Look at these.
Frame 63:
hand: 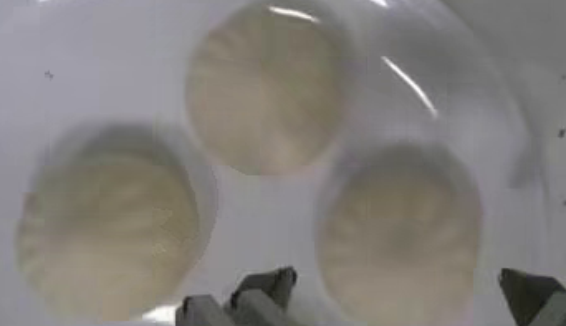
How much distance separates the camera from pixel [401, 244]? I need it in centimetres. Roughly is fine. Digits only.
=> 28
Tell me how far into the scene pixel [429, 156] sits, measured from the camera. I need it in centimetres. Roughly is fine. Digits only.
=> 28
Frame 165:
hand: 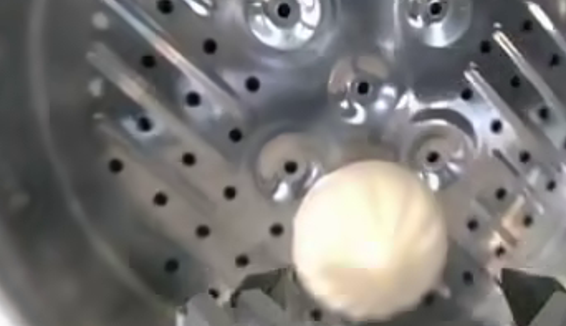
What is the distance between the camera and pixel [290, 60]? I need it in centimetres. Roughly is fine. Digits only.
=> 27
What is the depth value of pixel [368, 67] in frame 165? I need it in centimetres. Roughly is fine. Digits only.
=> 28
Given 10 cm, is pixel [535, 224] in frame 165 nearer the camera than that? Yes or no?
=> no
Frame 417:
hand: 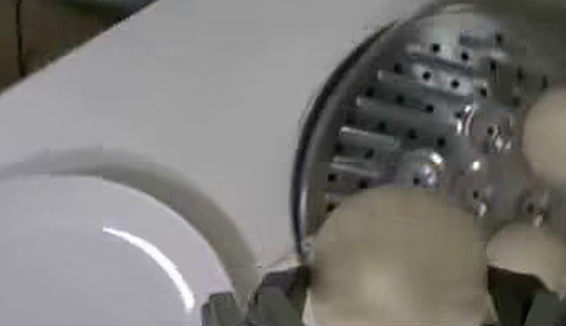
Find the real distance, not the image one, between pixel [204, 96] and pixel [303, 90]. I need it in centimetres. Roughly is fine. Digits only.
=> 10
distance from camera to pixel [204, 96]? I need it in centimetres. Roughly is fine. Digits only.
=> 54
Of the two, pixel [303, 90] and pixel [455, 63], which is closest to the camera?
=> pixel [455, 63]
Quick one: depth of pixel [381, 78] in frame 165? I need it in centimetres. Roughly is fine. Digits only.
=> 28
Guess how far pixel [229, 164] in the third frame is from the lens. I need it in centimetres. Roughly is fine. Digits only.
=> 54
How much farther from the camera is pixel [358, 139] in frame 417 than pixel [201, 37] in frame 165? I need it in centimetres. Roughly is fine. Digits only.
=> 14
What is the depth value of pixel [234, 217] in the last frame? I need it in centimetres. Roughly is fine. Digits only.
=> 55
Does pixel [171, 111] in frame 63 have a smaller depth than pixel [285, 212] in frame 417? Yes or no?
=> yes
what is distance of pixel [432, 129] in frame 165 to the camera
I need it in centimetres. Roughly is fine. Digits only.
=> 29
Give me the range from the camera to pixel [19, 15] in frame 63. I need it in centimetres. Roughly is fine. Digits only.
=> 28
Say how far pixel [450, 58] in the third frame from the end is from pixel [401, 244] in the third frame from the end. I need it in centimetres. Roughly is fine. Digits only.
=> 10
